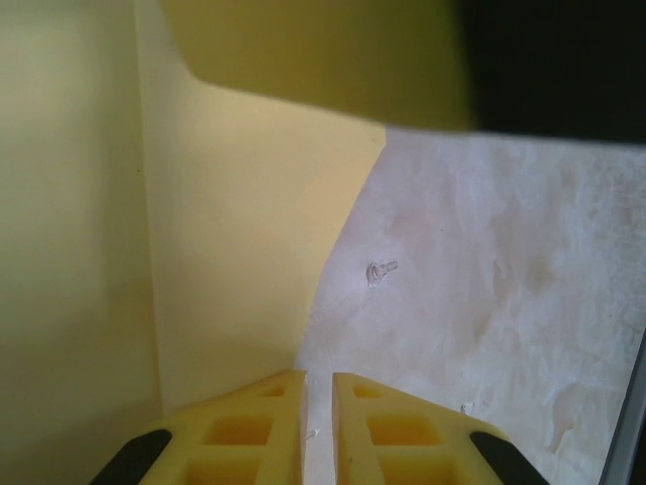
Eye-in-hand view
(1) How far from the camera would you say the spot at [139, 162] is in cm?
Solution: 7.7
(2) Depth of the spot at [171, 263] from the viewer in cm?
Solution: 8.1
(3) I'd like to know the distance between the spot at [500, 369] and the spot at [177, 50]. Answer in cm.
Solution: 16.4
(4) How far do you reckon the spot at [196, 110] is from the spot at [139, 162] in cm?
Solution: 1.7
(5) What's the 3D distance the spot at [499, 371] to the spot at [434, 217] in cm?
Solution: 7.6
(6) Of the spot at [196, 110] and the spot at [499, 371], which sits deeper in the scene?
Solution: spot at [499, 371]
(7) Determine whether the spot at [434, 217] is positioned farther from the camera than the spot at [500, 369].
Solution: No
